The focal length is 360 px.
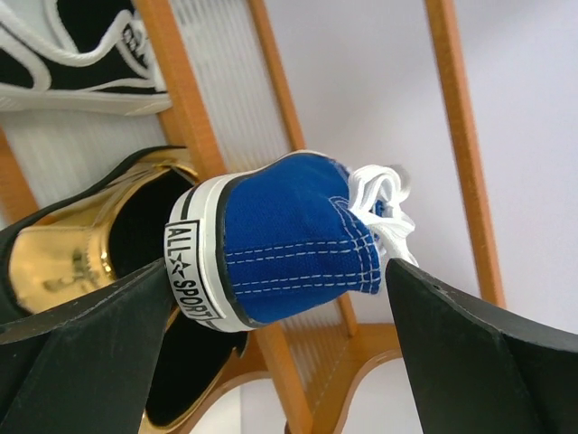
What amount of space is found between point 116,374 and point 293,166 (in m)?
0.101

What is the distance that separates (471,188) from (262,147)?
154mm

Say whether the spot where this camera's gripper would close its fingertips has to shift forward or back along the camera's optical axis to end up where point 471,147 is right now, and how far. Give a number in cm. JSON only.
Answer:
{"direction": "forward", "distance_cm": 3.2}

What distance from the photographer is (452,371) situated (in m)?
0.091

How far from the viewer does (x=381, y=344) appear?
0.329 m

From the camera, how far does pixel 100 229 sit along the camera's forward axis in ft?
0.595

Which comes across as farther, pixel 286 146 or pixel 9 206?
pixel 286 146

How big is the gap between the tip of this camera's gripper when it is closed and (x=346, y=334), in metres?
0.235

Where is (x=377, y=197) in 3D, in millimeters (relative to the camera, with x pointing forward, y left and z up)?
(150, -38, 10)

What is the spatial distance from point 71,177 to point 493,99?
0.383 m

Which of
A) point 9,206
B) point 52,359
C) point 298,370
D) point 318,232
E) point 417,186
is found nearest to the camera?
point 52,359

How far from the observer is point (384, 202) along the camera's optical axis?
5.94 inches

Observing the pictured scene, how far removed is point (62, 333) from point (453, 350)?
0.304ft

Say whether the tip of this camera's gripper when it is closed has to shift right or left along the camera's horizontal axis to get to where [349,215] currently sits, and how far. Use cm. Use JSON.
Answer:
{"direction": "right", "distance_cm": 2.7}

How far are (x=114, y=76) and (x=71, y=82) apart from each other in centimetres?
3.2

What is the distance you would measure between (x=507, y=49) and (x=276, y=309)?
1.163 feet

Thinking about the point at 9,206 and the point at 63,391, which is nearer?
the point at 63,391

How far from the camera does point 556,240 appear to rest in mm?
295

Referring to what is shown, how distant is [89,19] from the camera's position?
0.233m

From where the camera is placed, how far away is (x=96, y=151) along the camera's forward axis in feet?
0.995

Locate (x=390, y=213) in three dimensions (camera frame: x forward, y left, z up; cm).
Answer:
(14.9, -4.3, 0.3)

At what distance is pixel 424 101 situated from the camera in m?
0.368

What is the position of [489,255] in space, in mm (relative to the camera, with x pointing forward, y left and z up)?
(194, -111, -20)

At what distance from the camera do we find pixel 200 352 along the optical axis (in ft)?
0.777

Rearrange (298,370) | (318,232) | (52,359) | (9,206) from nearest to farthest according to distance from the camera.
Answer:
1. (52,359)
2. (318,232)
3. (9,206)
4. (298,370)

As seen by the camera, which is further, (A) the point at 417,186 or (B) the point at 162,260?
(A) the point at 417,186

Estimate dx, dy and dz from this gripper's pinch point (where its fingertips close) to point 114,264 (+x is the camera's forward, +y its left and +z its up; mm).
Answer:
(28, 84, -2)
